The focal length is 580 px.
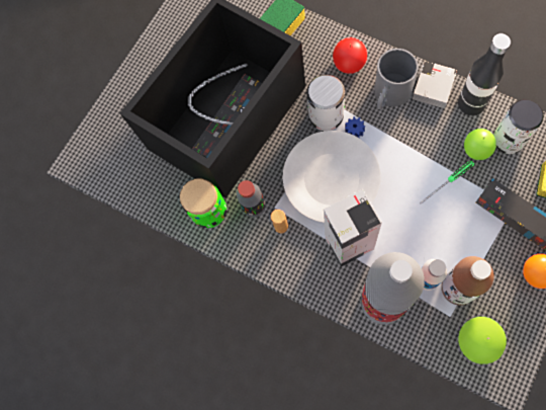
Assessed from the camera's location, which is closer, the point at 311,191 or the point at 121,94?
the point at 311,191

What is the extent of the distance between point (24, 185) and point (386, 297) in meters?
1.51

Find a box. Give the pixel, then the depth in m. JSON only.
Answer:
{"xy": [434, 84], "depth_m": 1.198}

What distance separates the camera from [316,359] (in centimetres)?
172.1

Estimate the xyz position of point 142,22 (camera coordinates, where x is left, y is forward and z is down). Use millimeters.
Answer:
(465, 2137, -652)

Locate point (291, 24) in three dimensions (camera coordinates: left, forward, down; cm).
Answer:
(-4.2, 126.6, -39.2)

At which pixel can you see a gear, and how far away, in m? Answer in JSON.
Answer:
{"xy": [355, 127], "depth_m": 1.205}

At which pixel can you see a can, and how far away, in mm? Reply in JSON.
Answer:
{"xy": [518, 126], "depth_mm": 1052}

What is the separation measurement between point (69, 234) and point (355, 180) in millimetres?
1115

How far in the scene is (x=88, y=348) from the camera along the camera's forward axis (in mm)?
1803

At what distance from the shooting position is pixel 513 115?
3.470 feet

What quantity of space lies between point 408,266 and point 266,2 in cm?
78.5

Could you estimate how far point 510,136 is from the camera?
3.586ft

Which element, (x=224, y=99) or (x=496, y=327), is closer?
(x=496, y=327)

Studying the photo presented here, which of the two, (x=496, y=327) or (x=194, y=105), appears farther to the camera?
(x=194, y=105)

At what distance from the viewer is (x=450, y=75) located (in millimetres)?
1200

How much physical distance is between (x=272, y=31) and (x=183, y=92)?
23.3 cm

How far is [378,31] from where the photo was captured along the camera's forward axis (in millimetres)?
2035

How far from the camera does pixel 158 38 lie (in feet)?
4.35

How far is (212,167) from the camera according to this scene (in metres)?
1.05
